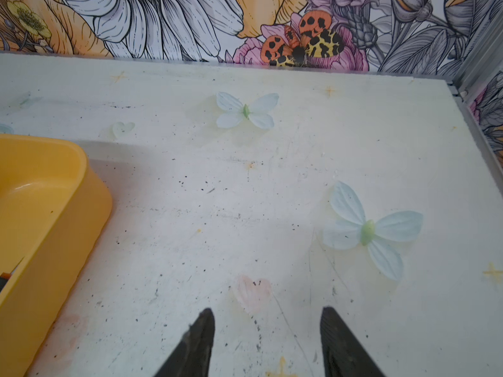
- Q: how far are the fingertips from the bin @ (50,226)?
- About 194 mm from the bin @ (50,226).
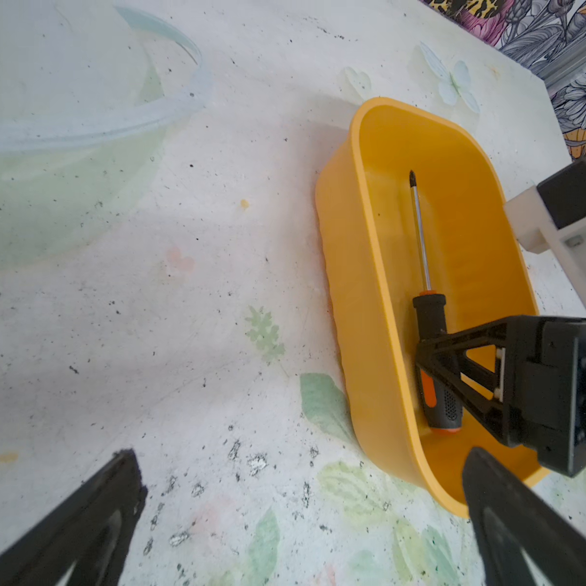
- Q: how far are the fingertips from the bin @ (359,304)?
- About 116 mm from the bin @ (359,304).
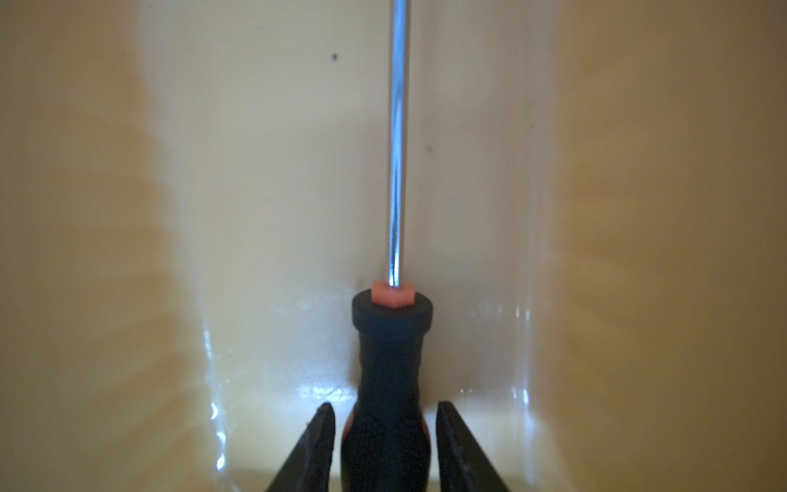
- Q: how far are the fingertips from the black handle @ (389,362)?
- About 22 mm from the black handle @ (389,362).
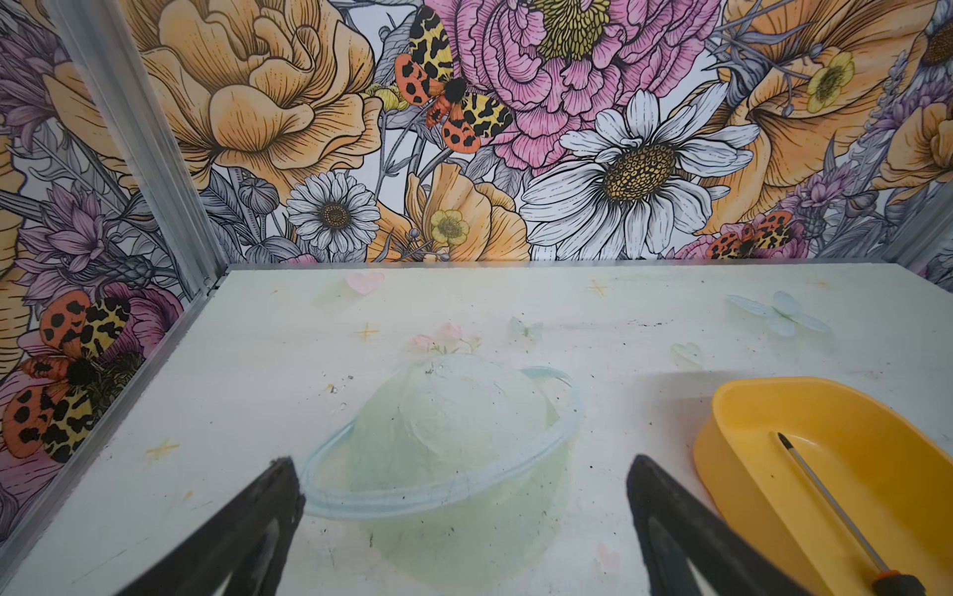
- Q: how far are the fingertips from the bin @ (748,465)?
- About 244 mm from the bin @ (748,465).
